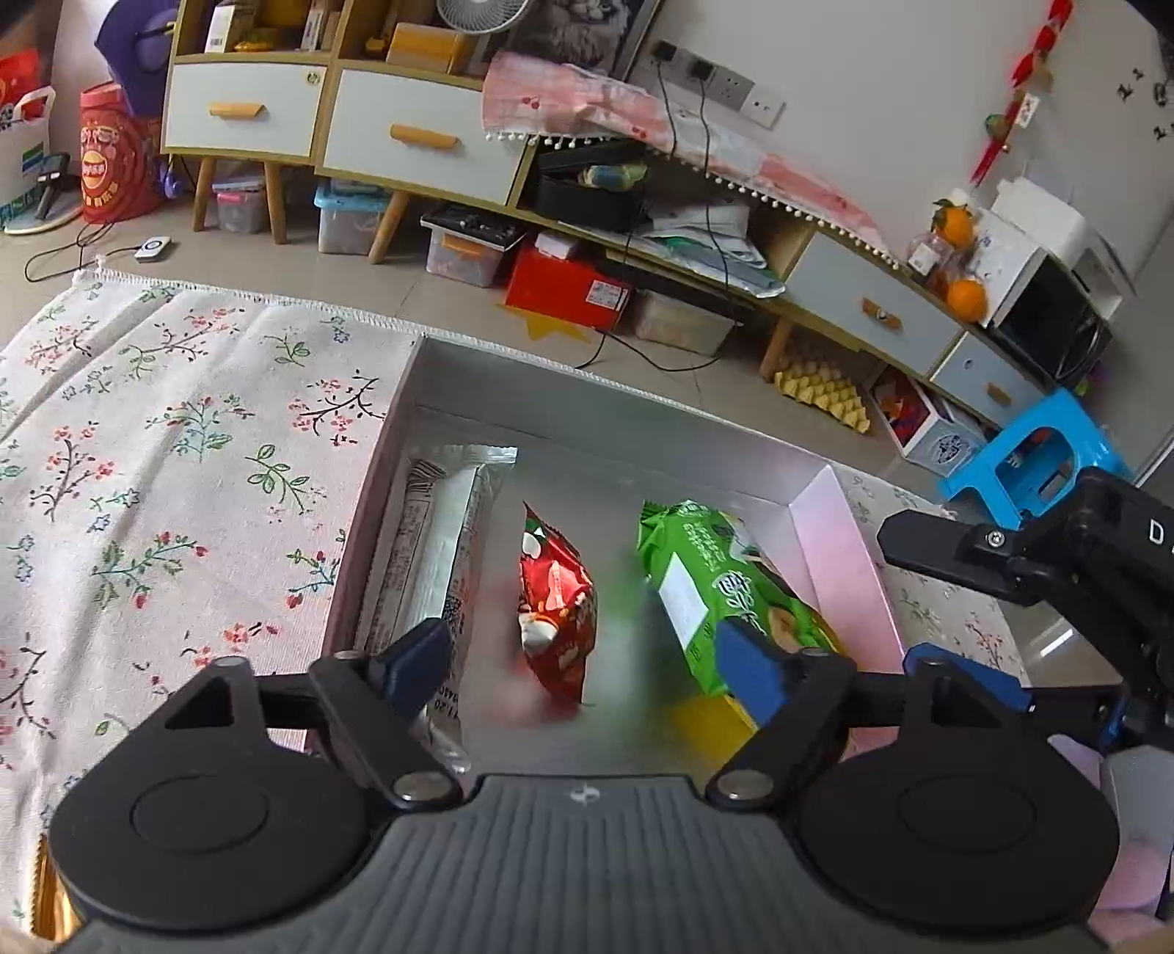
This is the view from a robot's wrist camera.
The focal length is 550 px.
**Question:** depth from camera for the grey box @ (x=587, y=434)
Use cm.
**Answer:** 29.3 centimeters.

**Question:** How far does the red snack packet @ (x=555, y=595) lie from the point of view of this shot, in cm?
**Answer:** 18.4 centimeters.

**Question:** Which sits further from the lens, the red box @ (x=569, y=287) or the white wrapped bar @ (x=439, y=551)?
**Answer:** The red box.

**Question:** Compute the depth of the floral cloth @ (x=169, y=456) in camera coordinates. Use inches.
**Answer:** 7.8 inches.

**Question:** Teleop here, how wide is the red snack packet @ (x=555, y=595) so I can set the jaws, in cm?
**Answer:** 2.8 centimeters.

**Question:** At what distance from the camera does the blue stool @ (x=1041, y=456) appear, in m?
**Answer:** 1.159 meters.

